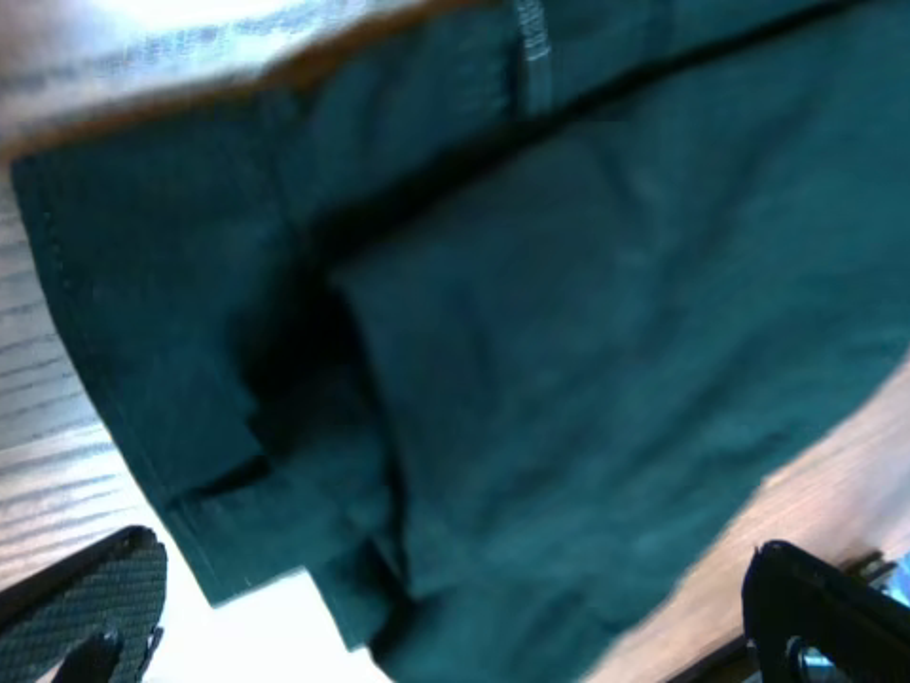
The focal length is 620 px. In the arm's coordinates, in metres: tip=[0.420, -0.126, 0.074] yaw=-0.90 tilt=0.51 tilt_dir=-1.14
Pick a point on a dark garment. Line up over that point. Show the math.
Dark garment: at (325, 300)
Going straight down, the gripper lands at: (308, 331)
Offset right in the image ≈ 0.006 m
Offset up in the image ≈ 0.007 m
Image right, in the arm's axes = (cos(yaw), sin(yaw)) = (cos(-0.90), sin(-0.90)) = (0.622, -0.783)
Image up, in the arm's axes = (-sin(yaw), cos(yaw)) = (0.783, 0.622)
Move = offset right × image right + offset up × image up = 0.006 × (0.622, -0.783) + 0.007 × (0.783, 0.622) = (0.009, 0.000) m
Goal = tip + move = (0.420, -0.126) + (0.009, 0.000) = (0.429, -0.126) m
Distance to move = √(0.009² + 0.000²) = 0.009 m
Lined up before the move (within 0.02 m)? 0.009 < 0.02, so yes
